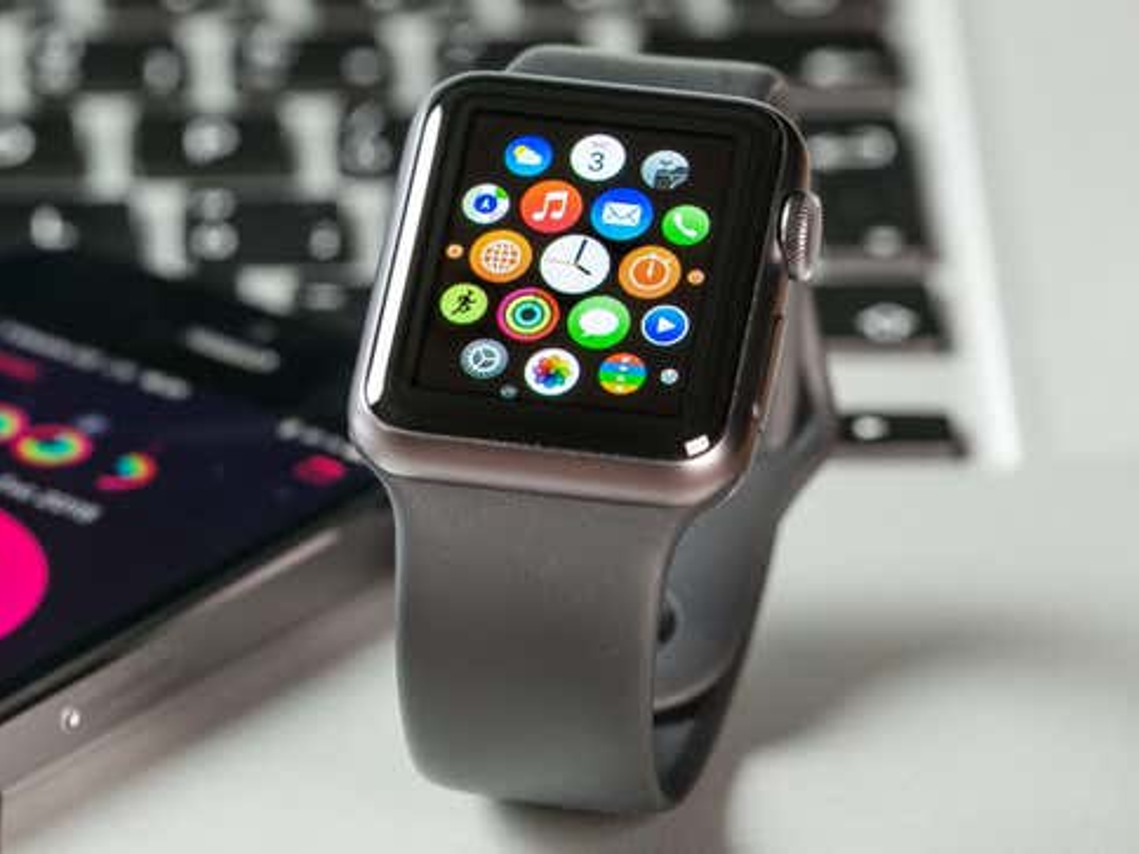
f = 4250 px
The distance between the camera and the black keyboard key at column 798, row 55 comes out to 51.3 cm.
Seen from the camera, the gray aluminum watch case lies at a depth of 34.7 cm.
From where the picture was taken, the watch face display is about 35.9 cm away.
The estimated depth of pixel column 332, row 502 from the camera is 41.4 cm.
